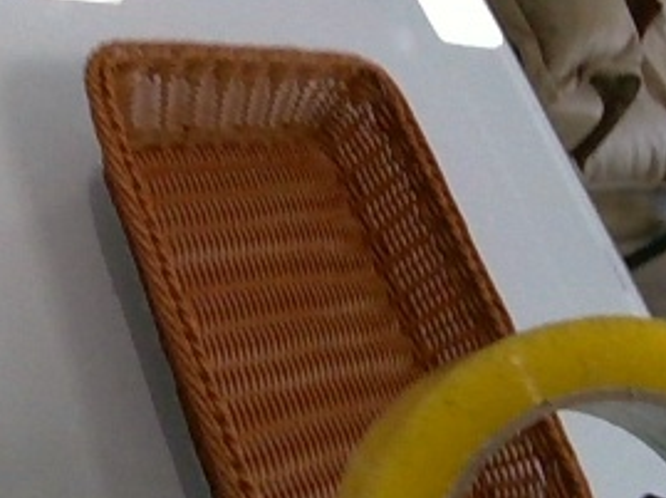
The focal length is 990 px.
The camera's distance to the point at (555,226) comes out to 85 cm.
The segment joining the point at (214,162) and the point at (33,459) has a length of 24 cm.
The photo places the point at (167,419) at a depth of 52 cm.
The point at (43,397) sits 49 cm from the camera.
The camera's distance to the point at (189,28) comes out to 70 cm.
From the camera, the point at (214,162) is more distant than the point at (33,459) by 16 cm.
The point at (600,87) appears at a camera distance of 142 cm.
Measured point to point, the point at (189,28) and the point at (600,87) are 86 cm apart.
